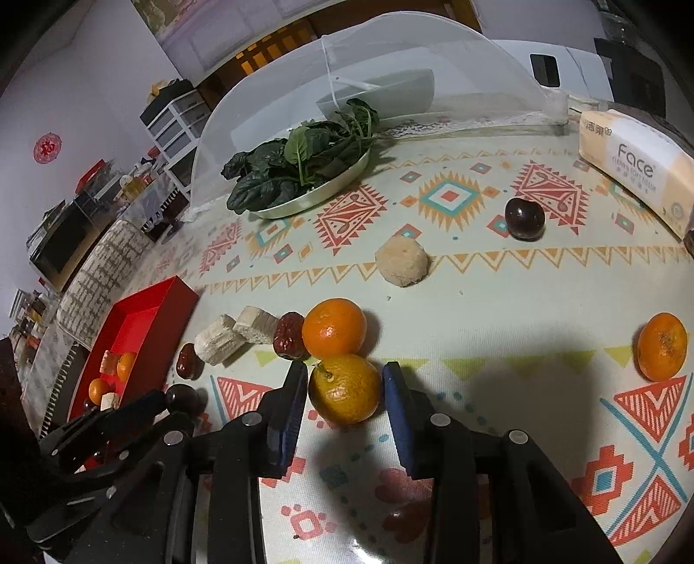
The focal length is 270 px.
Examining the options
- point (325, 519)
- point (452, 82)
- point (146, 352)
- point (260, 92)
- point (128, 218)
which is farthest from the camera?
point (128, 218)

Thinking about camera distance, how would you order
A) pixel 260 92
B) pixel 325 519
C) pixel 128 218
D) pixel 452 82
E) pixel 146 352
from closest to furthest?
pixel 325 519, pixel 146 352, pixel 452 82, pixel 260 92, pixel 128 218

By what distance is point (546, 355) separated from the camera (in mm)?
99

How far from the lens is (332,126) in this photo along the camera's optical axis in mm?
246

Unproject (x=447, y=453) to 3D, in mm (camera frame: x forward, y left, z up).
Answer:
(61, -29, -43)

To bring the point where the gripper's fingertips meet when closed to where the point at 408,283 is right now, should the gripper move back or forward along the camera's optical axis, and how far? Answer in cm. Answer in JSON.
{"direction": "forward", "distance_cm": 2.6}

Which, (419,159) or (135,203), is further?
(135,203)

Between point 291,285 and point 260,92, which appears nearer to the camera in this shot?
point 291,285

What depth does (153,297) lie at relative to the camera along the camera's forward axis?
0.914ft

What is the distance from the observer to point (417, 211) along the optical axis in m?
0.200

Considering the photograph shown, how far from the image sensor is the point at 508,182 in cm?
17.9

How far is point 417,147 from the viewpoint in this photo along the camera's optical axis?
274mm

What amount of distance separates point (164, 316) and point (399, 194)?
0.250 meters

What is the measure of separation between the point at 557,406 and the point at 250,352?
0.189m

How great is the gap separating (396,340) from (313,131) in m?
0.225

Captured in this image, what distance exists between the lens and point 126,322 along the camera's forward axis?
0.329 m

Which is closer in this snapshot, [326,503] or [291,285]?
[326,503]

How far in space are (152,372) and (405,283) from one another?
22.9cm

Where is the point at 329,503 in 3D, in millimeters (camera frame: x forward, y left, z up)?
(99, 6, -97)

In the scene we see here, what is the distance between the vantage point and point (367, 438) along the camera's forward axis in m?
0.115

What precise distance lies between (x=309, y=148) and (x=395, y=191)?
0.315 ft

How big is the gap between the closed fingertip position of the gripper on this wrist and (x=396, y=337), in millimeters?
34

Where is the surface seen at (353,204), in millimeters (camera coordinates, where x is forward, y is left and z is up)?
(243, -10, 91)

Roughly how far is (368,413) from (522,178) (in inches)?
8.76

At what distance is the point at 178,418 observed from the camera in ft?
0.391

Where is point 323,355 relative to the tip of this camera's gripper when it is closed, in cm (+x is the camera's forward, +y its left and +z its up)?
(0.4, 1.1, 0.8)

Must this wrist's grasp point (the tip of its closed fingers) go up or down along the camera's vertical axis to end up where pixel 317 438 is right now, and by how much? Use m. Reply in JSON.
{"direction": "down", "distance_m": 0.035}
